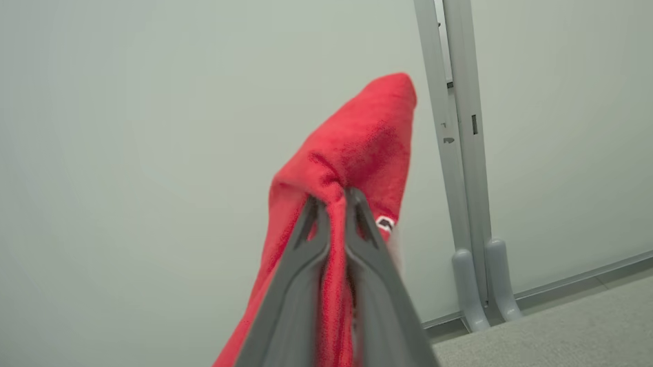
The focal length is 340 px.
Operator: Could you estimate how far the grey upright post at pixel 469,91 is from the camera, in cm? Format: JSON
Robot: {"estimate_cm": 53.5}
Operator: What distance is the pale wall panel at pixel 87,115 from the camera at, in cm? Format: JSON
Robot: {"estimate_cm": 48.6}
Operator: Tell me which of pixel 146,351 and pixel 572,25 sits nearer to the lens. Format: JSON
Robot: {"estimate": "pixel 572,25"}
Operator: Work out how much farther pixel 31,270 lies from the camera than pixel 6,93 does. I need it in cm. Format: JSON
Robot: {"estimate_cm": 11.2}
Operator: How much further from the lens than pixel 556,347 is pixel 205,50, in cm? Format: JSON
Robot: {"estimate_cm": 15.5}
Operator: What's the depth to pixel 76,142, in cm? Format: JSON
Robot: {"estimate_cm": 49.9}
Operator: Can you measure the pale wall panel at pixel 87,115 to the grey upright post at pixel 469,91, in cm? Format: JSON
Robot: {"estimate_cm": 58.6}
